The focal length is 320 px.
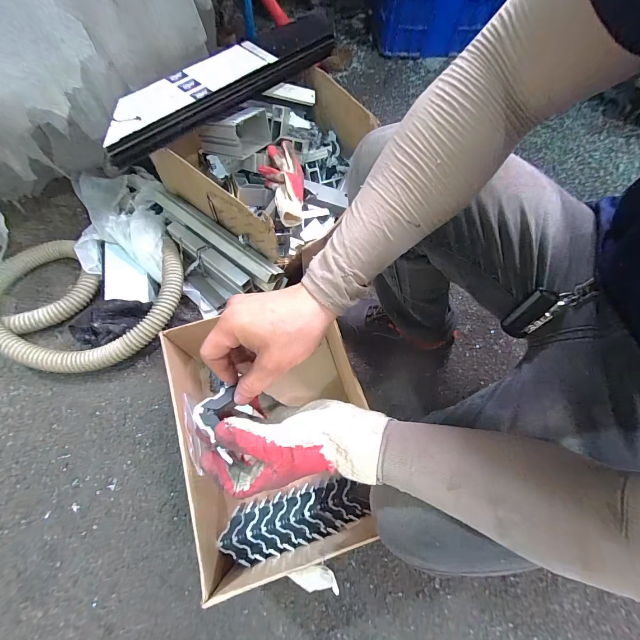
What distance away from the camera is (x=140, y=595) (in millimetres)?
562

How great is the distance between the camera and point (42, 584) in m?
0.56

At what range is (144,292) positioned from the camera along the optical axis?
1.13m

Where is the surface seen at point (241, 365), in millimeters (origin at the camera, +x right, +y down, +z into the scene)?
(-78, 46, 319)

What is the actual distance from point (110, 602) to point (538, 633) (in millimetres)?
749

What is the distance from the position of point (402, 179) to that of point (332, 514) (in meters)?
0.55

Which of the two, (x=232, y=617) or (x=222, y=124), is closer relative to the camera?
(x=232, y=617)

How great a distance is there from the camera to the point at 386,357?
76.4 centimetres

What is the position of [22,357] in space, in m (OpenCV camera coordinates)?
(-0.616, 0.077, 0.662)

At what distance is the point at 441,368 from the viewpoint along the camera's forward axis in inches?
29.75

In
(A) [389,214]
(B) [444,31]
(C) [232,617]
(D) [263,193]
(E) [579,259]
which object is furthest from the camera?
(B) [444,31]

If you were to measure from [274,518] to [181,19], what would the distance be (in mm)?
1022

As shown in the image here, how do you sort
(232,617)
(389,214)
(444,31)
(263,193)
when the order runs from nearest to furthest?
(389,214)
(232,617)
(263,193)
(444,31)

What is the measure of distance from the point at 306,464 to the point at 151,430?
51.4cm

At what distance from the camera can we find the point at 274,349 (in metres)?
0.28

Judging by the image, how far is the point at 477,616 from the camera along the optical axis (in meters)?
0.57

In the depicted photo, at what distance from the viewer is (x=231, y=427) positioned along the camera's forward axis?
11.26 inches

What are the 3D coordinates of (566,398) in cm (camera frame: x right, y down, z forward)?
(26.9, 8.5, 34.9)

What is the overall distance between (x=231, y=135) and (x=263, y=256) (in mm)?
298

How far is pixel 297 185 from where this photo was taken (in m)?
0.76

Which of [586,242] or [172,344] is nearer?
[586,242]

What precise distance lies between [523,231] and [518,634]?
2.256 feet

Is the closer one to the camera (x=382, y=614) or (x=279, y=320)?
(x=279, y=320)
